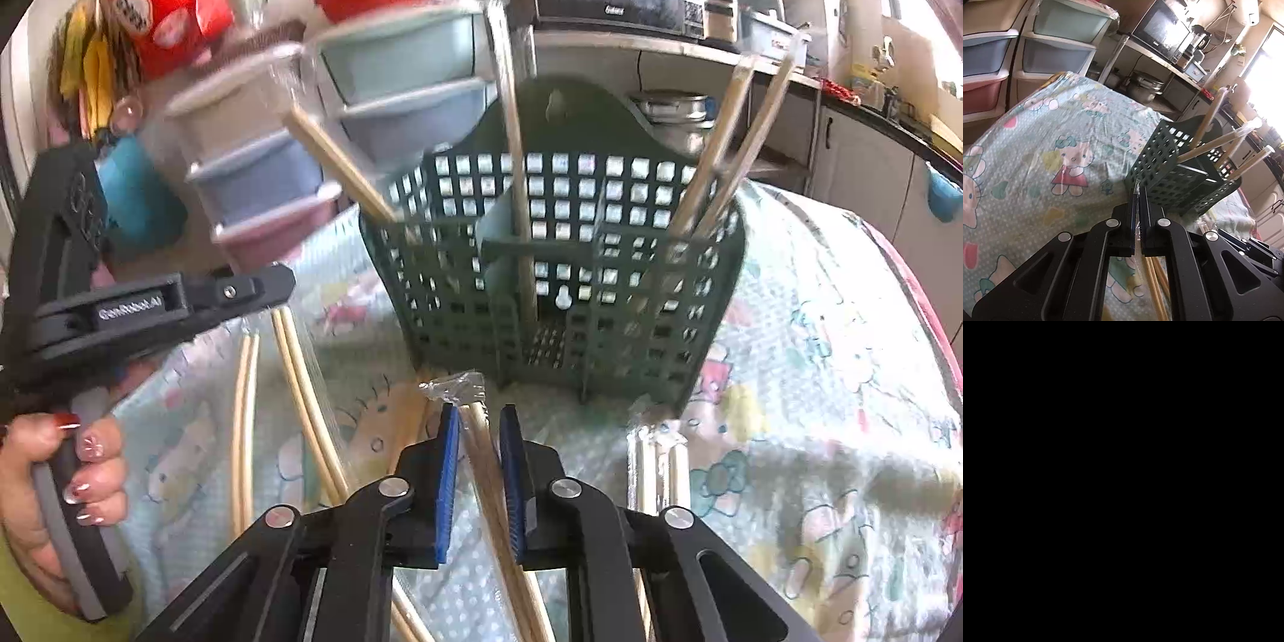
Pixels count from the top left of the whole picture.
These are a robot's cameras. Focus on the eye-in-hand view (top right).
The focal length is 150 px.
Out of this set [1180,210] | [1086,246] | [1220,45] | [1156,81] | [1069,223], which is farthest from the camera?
[1220,45]

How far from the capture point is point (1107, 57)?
2.888ft

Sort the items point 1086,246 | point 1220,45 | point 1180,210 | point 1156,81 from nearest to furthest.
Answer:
1. point 1086,246
2. point 1180,210
3. point 1156,81
4. point 1220,45

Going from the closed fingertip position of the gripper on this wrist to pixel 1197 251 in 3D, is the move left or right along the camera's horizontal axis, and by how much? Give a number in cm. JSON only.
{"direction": "right", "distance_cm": 2.7}

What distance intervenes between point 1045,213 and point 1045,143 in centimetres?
11.8

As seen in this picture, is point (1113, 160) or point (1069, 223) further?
point (1113, 160)

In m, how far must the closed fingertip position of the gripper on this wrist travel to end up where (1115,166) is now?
0.132

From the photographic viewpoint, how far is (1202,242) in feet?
0.198

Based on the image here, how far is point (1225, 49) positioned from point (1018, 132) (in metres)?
2.080

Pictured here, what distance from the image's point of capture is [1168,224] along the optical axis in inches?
2.87

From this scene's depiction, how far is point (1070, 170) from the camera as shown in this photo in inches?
8.39

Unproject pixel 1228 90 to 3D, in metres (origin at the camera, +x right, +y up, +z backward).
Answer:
(1.138, 0.775, -1.249)

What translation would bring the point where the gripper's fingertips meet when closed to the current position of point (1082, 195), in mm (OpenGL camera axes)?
(-64, -14, -63)

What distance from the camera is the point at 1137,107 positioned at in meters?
0.513

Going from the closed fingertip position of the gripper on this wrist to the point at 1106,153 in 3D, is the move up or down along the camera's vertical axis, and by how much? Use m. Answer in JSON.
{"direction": "up", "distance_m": 0.045}

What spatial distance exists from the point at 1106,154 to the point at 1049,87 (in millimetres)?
258

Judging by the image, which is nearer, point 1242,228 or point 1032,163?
point 1032,163

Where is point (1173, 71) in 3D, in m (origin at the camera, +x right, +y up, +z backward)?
(0.315, 0.579, -0.822)

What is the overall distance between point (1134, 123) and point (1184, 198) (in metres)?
0.267

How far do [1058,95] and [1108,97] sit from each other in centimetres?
18.8

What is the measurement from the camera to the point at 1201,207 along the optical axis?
25.3cm

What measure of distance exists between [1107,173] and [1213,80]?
79.95 inches

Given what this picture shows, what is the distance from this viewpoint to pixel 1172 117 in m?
1.538

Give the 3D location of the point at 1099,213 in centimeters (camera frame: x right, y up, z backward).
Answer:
(-3.1, -6.8, -18.5)

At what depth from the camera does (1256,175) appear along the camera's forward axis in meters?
1.069

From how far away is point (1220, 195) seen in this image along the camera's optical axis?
0.230 metres

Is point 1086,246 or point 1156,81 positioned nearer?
point 1086,246
